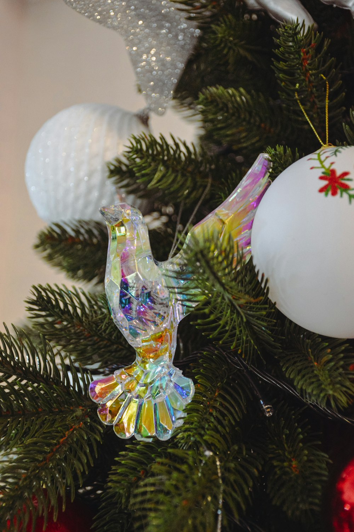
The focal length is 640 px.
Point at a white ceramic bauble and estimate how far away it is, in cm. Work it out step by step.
Position in the image: (78, 161)
Edges: (42, 217), (113, 106)
Span in pixels = √((113 - 42)² + (217 - 106)²) = 132 px
Real span ≈ 8.0 cm
Depth = focal length · real span / span in pixels = 640 · 8.0 / 132 = 38.8 cm
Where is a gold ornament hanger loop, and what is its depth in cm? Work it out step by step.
Position in the image: (326, 111)
Edges: (320, 74), (323, 147)
Span in pixels = √((323 - 320)² + (147 - 74)²) = 73 px
Real span ≈ 3.3 cm
Depth = focal length · real span / span in pixels = 640 · 3.3 / 73 = 28.9 cm
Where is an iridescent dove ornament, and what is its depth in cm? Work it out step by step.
Position in the image: (159, 312)
Edges: (117, 435), (262, 154)
Span in pixels = √((262 - 117)² + (435 - 154)²) = 316 px
Real span ≈ 13.7 cm
Depth = focal length · real span / span in pixels = 640 · 13.7 / 316 = 27.7 cm
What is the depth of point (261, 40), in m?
0.358
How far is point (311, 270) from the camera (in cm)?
25.1
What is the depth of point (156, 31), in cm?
39.0
